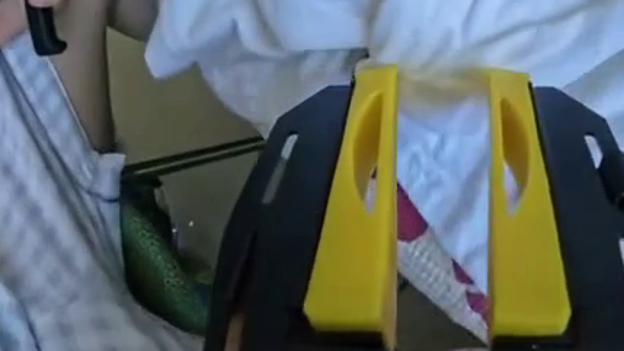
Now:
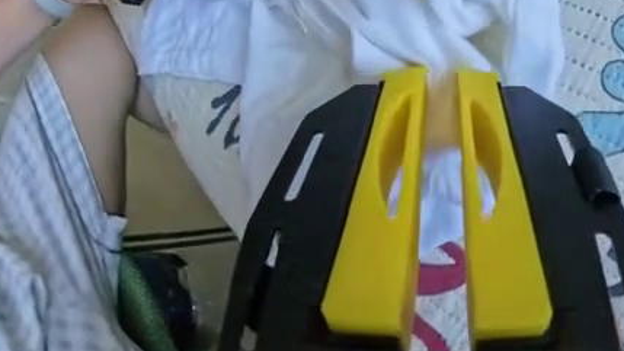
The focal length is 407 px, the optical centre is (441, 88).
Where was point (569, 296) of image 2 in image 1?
on the gripper
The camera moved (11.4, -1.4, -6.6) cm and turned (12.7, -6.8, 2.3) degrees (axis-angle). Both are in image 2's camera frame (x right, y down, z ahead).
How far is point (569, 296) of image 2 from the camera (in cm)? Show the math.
In image 1: it moves with the camera, so can't triangulate
Estimated depth: about 6.2 cm
